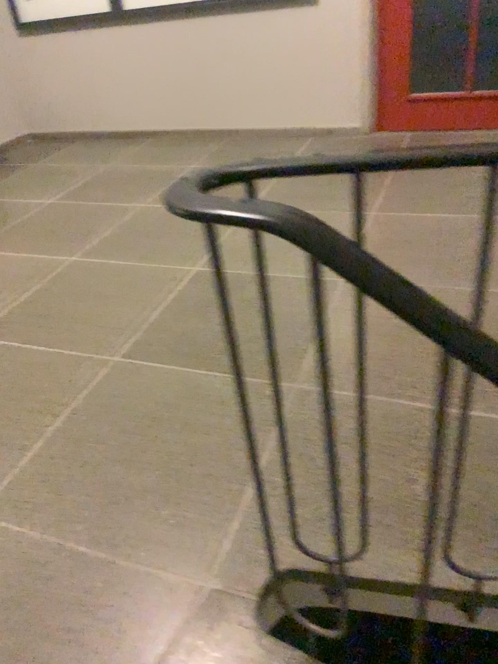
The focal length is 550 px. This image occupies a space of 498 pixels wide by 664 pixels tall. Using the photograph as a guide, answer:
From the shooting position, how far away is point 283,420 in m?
1.59

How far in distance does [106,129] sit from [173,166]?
3.96 ft

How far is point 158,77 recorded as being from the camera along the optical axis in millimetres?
4230

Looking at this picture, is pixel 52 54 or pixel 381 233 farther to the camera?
pixel 52 54

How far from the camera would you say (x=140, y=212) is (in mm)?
3152

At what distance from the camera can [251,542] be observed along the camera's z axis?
4.20 feet

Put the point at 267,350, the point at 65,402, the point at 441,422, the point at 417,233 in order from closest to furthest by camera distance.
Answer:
1. the point at 267,350
2. the point at 441,422
3. the point at 65,402
4. the point at 417,233

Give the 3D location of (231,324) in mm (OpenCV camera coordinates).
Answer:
(-56, -2, 1811)

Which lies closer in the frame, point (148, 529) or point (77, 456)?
point (148, 529)

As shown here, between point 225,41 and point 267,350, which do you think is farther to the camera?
point 225,41

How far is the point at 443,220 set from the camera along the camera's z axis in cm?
259

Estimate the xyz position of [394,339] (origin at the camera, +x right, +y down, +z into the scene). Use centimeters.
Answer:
(49, 5, 185)

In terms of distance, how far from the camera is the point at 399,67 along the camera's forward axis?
3631 millimetres

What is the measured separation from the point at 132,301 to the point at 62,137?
10.2ft

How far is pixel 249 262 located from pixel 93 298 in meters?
0.69

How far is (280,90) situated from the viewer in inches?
155

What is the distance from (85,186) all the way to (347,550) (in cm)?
311

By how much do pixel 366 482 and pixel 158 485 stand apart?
542 mm

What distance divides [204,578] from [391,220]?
6.45 feet

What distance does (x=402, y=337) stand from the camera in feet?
6.13

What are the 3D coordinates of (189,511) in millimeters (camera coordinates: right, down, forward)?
(-146, 466, 1376)

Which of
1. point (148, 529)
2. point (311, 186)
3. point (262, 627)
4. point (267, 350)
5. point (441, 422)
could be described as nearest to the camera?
point (267, 350)

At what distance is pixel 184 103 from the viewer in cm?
425
